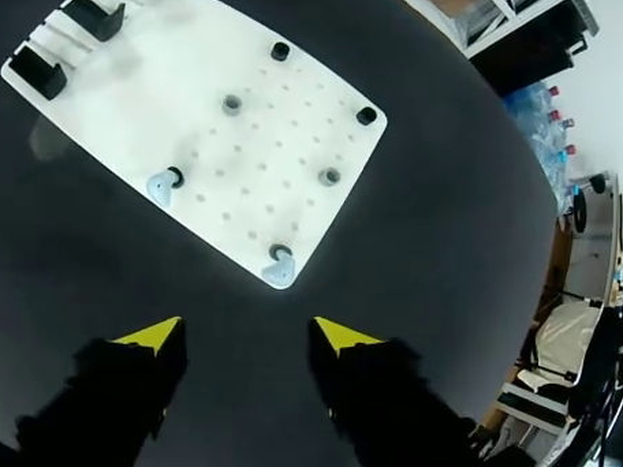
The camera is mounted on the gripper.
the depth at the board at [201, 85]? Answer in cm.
approximately 16.6 centimeters

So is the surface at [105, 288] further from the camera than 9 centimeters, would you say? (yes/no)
yes

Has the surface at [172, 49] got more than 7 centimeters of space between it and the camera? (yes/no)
yes

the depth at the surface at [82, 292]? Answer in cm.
approximately 14.4 centimeters

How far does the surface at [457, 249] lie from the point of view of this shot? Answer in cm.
approximately 25.5 centimeters

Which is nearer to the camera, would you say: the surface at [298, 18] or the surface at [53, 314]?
the surface at [53, 314]

